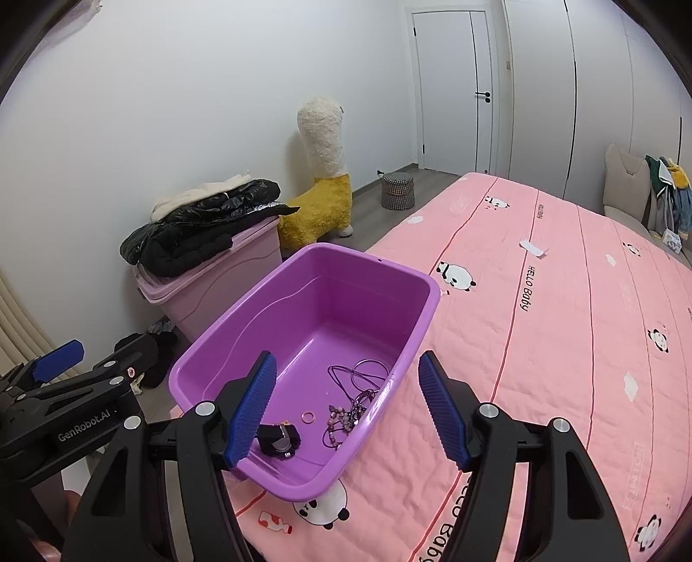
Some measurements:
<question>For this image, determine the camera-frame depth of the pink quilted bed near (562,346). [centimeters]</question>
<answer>45.2</answer>
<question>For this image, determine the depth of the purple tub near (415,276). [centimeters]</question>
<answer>39.6</answer>
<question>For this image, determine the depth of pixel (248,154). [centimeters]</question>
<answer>134.5</answer>
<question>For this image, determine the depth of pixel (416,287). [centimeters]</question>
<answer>40.3</answer>
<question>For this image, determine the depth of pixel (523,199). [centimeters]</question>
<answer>98.6</answer>
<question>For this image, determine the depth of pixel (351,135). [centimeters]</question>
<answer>193.0</answer>
